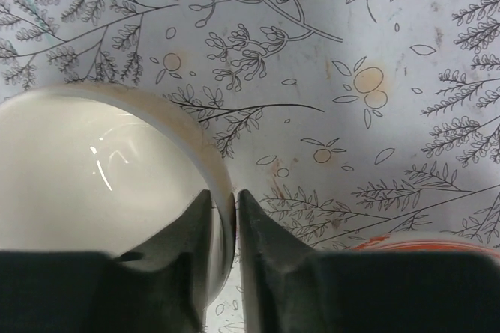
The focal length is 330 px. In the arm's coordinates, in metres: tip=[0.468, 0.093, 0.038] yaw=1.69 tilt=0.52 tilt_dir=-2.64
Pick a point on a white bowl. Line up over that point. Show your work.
White bowl: at (94, 161)
Going straight down, the gripper lands at: (237, 168)
Gap right in the image: about -0.078 m
Gap up in the image: about 0.004 m
Image right, in the arm's axes = (cos(yaw), sin(yaw)) = (cos(1.69), sin(1.69)) = (-0.119, 0.993)
Image up, in the arm's axes = (-sin(yaw), cos(yaw)) = (-0.993, -0.119)
Move = gap right * image right + gap up * image up = -0.078 * (-0.119, 0.993) + 0.004 * (-0.993, -0.119) = (0.005, -0.078) m
Goal = tip + move = (0.468, 0.093) + (0.005, -0.078) = (0.473, 0.015) m
Length of the move = sqrt(0.005^2 + (-0.078)^2) = 0.078 m
Lined up before moving (within 0.02 m)? 0.078 >= 0.02, so no
